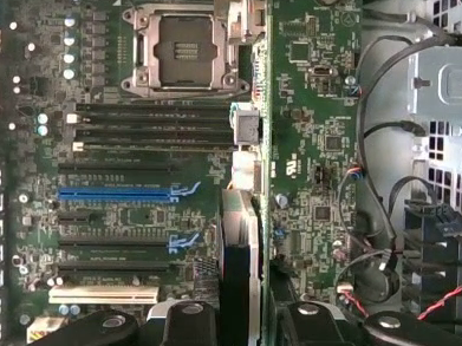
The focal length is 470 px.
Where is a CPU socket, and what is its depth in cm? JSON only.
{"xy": [183, 54], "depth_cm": 37.4}
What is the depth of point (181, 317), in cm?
10.2
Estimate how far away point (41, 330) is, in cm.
35.7
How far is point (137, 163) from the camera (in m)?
0.374
